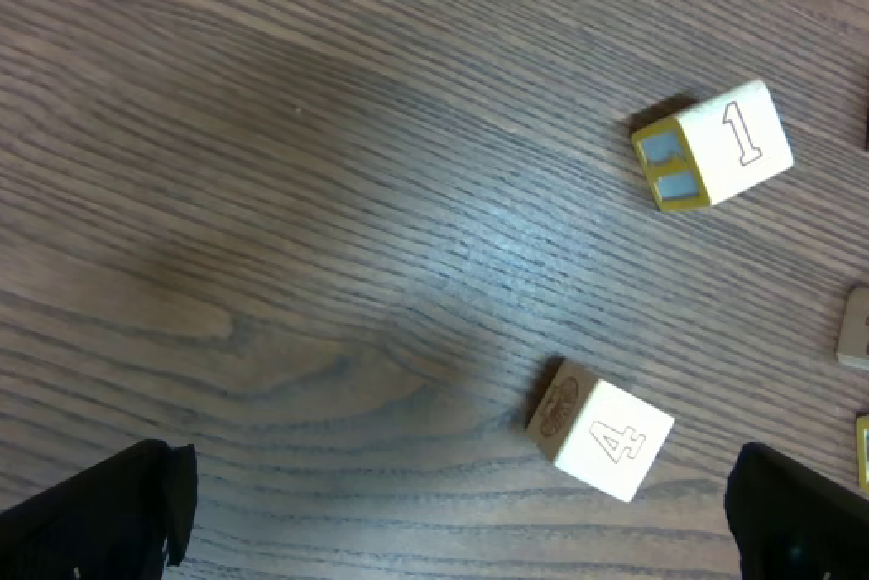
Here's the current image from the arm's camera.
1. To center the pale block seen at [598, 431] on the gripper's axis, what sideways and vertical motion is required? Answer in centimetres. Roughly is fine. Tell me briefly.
Move the gripper 5 cm right and 4 cm down.
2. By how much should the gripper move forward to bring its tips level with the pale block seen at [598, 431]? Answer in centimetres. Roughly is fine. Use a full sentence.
Projected onto the approach axis, the distance from the fingertips to the pale block seen at [598, 431] comes to 6 cm.
